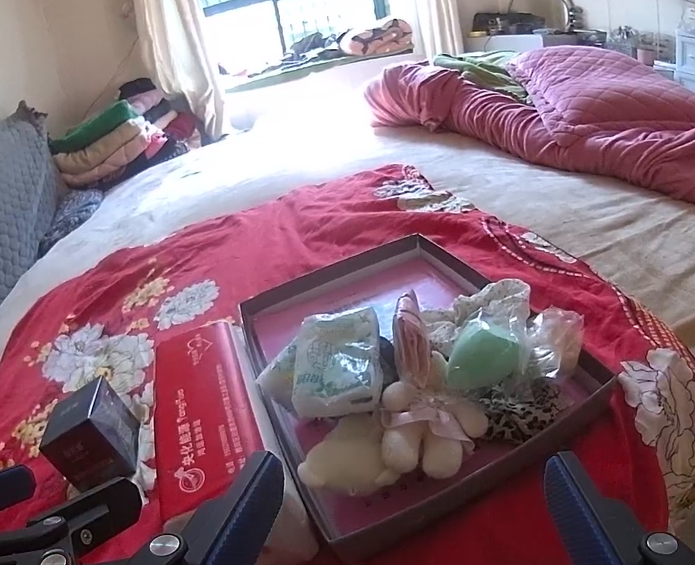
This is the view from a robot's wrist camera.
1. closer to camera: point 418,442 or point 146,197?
point 418,442
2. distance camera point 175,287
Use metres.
about 0.632 meters
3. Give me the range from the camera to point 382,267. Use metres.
about 0.498 meters
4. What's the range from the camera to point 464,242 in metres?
about 0.511 meters
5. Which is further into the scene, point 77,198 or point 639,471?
point 77,198
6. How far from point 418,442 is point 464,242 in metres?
about 0.325 meters
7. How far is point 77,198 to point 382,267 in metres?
about 1.628 meters
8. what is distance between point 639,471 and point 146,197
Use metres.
about 1.444 meters
